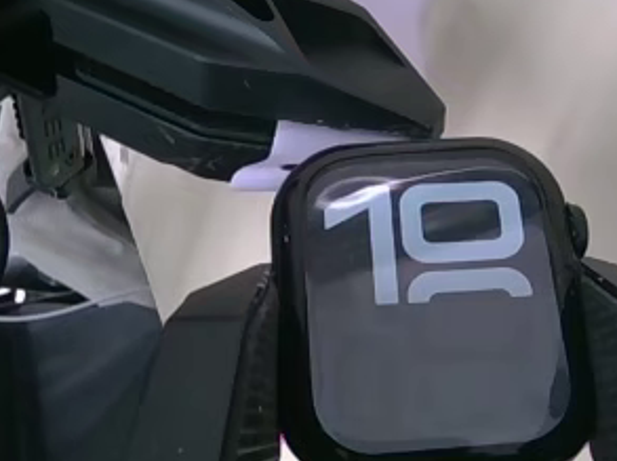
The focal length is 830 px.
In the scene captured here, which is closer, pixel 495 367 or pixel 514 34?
pixel 495 367

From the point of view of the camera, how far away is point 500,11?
169 mm

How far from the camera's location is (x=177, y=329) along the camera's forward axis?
8.1cm

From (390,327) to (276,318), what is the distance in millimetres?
13

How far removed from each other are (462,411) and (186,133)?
0.05 metres

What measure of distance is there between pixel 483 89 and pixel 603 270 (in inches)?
3.42

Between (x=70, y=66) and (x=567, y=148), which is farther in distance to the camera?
(x=567, y=148)

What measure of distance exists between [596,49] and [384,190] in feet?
0.23

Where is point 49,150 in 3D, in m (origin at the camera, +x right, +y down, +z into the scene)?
(-0.044, -0.014, 0.143)

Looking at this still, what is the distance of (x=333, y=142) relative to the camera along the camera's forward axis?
0.357 feet

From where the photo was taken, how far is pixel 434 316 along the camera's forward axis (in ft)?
0.31

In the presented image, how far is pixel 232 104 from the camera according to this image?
10.3cm

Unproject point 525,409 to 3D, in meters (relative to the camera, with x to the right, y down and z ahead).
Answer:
(0.024, 0.019, 0.089)

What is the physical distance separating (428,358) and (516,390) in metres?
0.01

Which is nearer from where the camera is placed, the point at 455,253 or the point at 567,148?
the point at 455,253

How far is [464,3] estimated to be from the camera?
180 millimetres

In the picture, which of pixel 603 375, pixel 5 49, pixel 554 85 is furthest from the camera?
pixel 554 85

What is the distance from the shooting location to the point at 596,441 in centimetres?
9.1

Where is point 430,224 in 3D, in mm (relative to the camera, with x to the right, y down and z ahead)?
(15, -1, 97)

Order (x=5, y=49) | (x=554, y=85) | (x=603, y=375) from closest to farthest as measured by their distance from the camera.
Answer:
(x=603, y=375), (x=5, y=49), (x=554, y=85)

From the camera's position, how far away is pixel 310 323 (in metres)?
0.10

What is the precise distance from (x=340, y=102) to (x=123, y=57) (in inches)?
1.10

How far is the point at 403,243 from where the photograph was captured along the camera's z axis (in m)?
0.10
